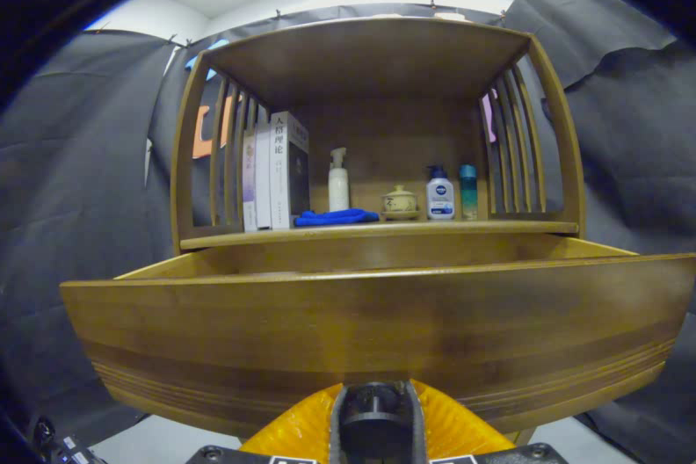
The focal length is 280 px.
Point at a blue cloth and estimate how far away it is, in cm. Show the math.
Position in the image: (355, 215)
Endpoints: (295, 219), (377, 214)
Size in pixels = √((377 − 295)² + (219 − 214)²) = 82 px
True size ≈ 16.6 cm
Distance from the camera = focal length × true size / size in pixels = 280 × 16.6 / 82 = 56.7 cm
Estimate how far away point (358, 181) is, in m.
0.636
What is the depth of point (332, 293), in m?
0.131
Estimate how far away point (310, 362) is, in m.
0.140
